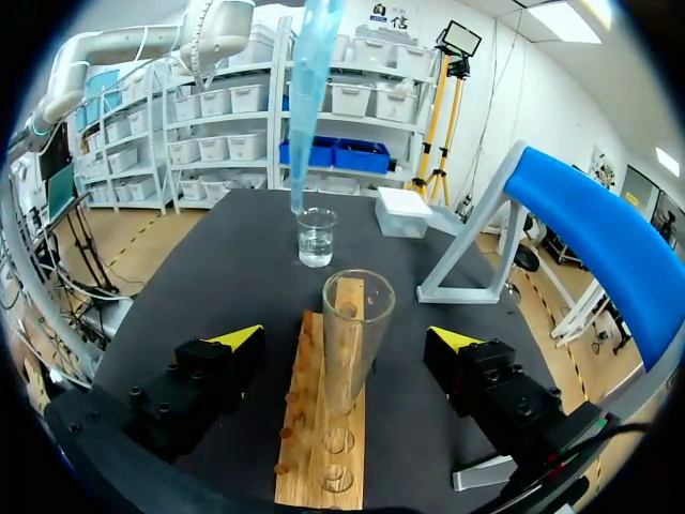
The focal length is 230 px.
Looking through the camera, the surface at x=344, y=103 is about 4 ft away.
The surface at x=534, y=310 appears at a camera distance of 4 ft.
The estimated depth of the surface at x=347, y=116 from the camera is 5 ft.
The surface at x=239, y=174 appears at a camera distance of 6 ft.
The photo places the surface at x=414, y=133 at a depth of 6 ft.
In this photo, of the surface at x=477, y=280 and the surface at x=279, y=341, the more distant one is the surface at x=477, y=280.
